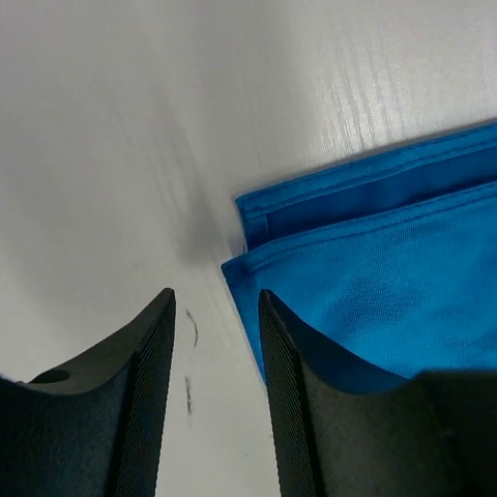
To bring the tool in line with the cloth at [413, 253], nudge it right.
